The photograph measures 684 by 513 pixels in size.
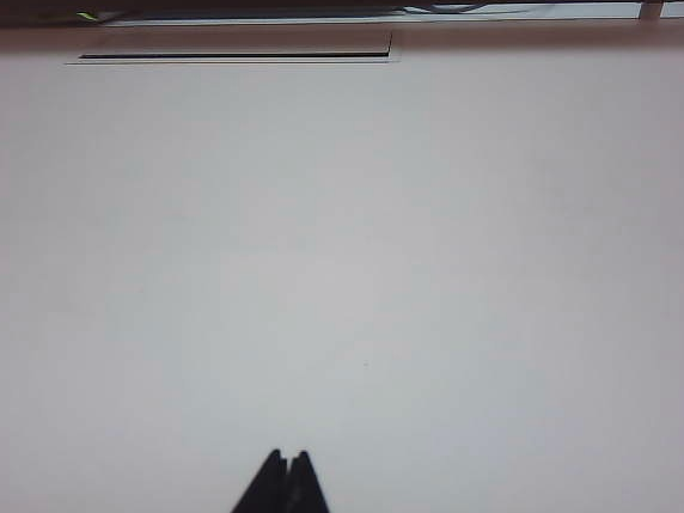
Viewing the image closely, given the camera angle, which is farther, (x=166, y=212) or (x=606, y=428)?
(x=166, y=212)

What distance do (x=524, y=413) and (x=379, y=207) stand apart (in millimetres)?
180

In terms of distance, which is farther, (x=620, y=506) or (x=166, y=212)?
(x=166, y=212)

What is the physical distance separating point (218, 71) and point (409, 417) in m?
0.488

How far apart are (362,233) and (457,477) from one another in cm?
17.5

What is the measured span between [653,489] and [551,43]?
553mm

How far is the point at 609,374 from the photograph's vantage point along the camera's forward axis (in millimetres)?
260

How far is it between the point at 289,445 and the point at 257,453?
0.046ft

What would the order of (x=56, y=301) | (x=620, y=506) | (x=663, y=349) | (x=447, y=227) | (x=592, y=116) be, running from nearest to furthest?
1. (x=620, y=506)
2. (x=663, y=349)
3. (x=56, y=301)
4. (x=447, y=227)
5. (x=592, y=116)

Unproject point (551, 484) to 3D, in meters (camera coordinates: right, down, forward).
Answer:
(0.084, 0.092, 0.218)

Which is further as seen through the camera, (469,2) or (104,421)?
(469,2)

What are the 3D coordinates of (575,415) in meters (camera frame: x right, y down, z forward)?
(0.104, 0.071, 0.243)

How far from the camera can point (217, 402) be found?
0.257 meters

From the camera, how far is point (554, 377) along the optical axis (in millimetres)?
260

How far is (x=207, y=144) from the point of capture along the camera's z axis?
0.470 m

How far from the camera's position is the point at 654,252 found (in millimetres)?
330

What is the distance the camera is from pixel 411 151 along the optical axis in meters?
0.444

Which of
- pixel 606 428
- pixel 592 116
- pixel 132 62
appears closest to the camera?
pixel 606 428

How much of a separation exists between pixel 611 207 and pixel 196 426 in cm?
29.8

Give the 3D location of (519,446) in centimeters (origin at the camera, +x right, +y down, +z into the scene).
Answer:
(7.6, 8.1, 23.2)

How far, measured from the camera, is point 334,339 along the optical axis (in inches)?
11.22

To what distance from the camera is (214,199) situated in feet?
1.307

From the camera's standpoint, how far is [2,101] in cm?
56.6
